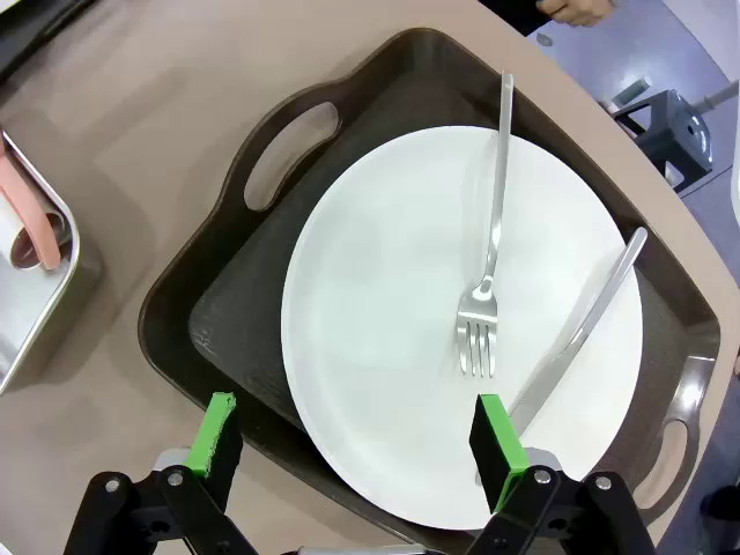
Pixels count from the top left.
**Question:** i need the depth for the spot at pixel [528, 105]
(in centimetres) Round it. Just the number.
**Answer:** 27

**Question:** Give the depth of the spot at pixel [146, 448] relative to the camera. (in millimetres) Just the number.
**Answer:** 212

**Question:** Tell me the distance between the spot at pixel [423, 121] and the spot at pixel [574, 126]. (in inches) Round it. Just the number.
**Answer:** 5

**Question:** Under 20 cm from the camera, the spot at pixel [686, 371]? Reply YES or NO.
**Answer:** NO

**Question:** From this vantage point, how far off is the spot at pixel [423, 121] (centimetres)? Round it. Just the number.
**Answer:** 27

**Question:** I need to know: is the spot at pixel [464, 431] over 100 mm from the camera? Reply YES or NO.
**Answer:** YES

